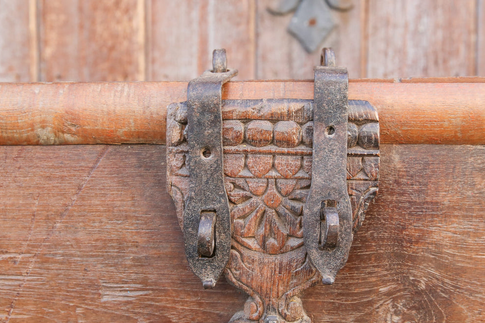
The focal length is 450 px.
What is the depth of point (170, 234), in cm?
39.8
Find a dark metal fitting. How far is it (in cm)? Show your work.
Position in the image: (206, 175)
Opposite edges: (206, 286), (217, 49)
Apparent span = √((217 - 206)² + (286 - 49)²) = 237 px
Real span ≈ 18.8 cm
Depth = focal length · real span / apparent span = 450 · 18.8 / 237 = 35.7 cm
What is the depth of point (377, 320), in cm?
39.5
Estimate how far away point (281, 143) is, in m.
0.362
